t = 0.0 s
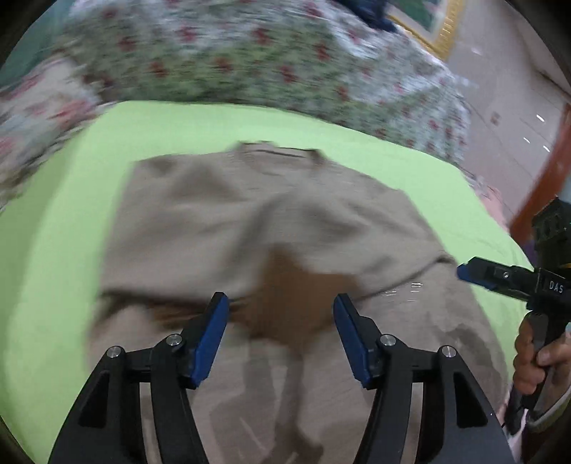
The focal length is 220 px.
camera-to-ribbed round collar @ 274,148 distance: 336 mm
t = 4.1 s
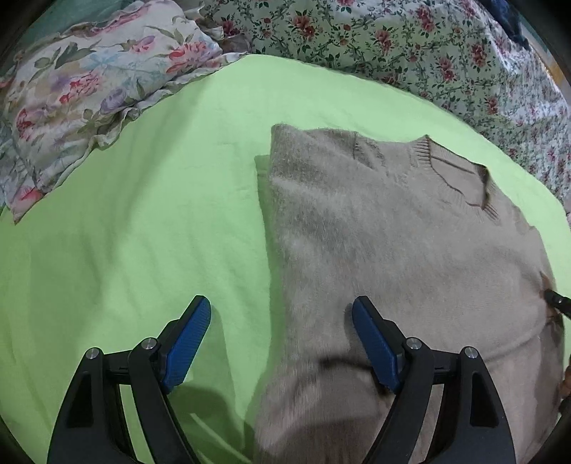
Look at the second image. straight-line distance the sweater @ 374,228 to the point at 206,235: 114 mm
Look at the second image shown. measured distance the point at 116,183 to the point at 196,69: 236 mm
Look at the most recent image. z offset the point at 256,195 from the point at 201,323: 63 mm
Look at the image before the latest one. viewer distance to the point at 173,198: 224 mm
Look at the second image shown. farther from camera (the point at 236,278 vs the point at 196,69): the point at 196,69
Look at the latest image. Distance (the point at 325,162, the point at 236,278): 102 mm
